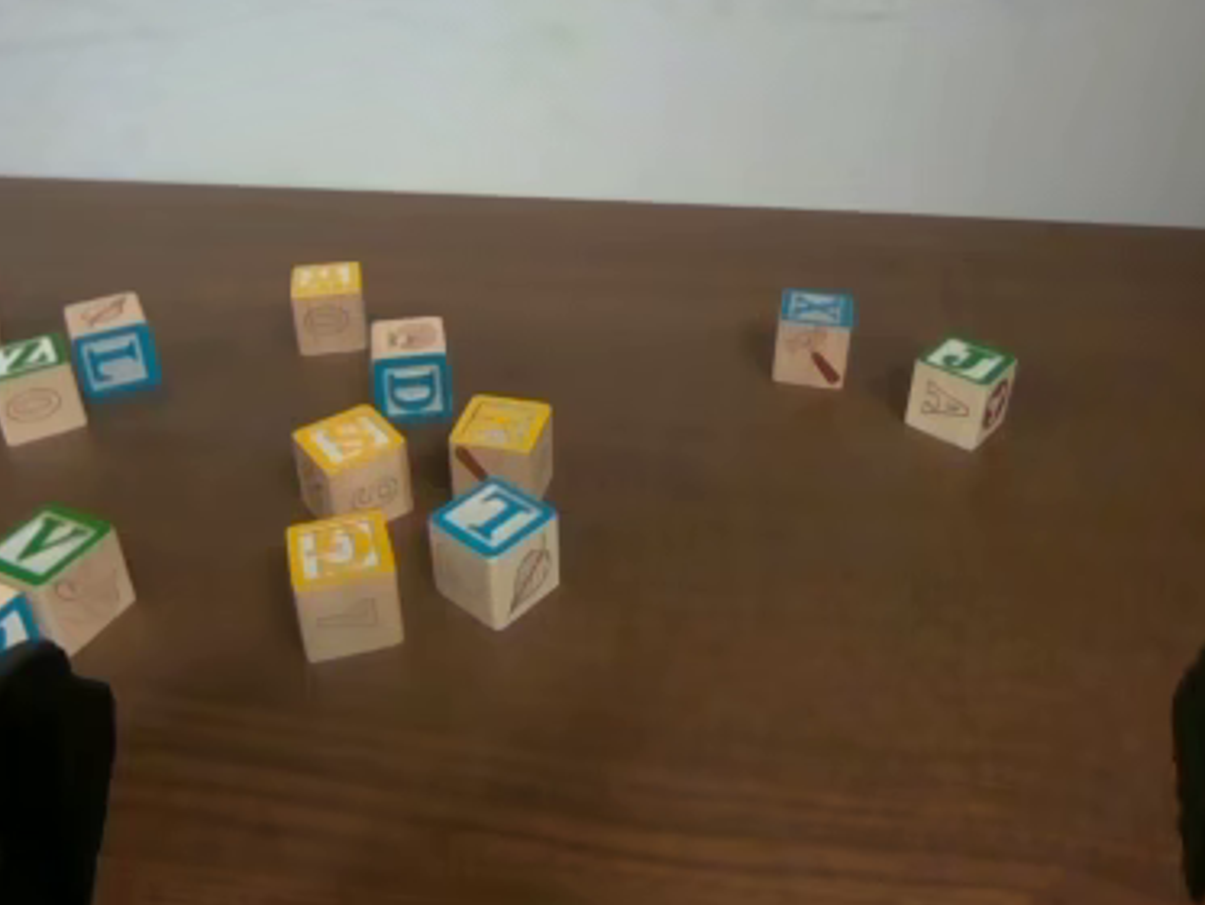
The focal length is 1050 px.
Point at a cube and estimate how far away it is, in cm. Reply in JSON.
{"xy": [337, 551], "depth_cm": 31.8}
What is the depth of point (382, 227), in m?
0.597
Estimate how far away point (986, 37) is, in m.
0.562
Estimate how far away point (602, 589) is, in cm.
34.7
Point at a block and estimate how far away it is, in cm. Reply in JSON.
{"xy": [495, 554], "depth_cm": 31.6}
